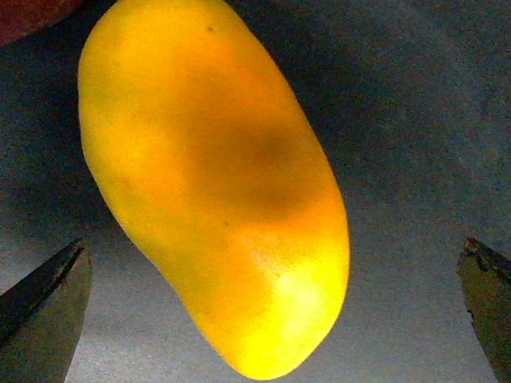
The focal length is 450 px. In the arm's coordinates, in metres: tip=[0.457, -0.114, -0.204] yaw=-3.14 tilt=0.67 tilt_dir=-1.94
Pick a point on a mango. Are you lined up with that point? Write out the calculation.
Mango: pixel (212, 171)
Where the gripper would land if lowered straight down: (259, 248)
Gap right in the picture ≈ -0.012 m
Gap up in the picture ≈ 0.017 m
Picture right, in the arm's axes = (cos(yaw), sin(yaw)) = (cos(-3.14), sin(-3.14)) = (-1.000, -0.002)
Picture up, in the arm's axes = (-sin(yaw), cos(yaw)) = (0.002, -1.000)
Move = gap right × picture right + gap up × picture up = -0.012 × (-1.000, -0.002) + 0.017 × (0.002, -1.000) = (0.012, -0.017) m
Goal = tip + move = (0.457, -0.114) + (0.012, -0.017) = (0.469, -0.131) m
Length of the move = √(0.012² + (-0.017)²) = 0.021 m
Lined up (within 0.02 m)? 0.021 ≥ 0.02, so no
